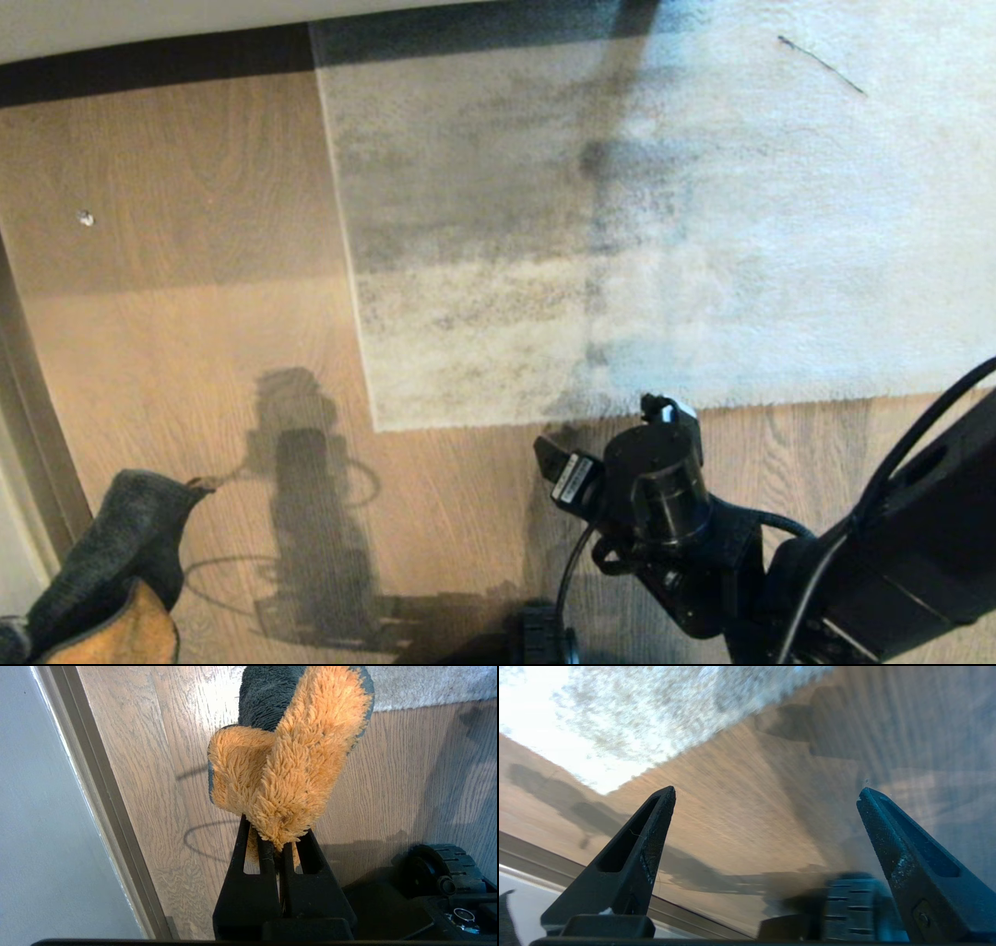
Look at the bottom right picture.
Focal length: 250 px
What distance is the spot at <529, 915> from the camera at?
20.6 inches.
